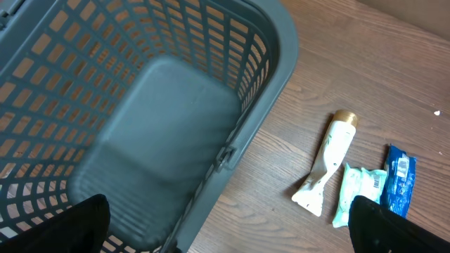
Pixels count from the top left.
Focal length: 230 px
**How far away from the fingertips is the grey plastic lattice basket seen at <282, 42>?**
6.3 inches

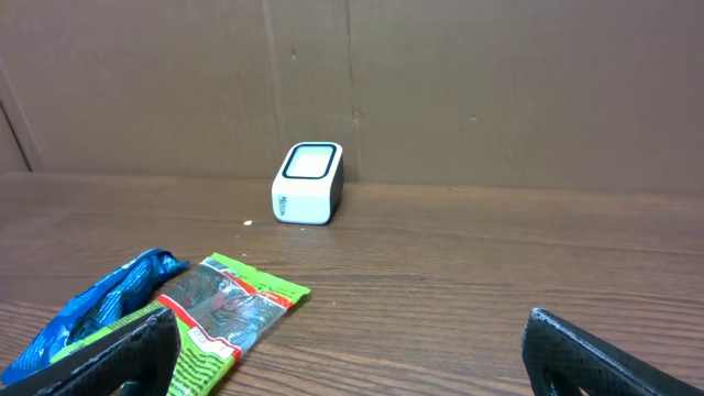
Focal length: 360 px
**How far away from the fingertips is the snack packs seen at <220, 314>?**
11.4 inches

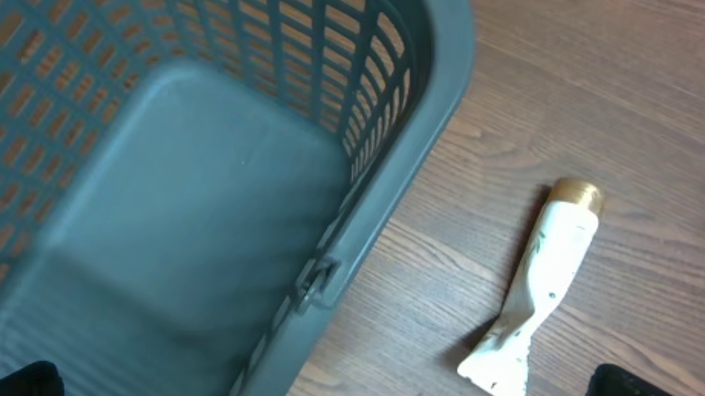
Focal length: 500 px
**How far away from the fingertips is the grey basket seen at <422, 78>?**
6.5 inches

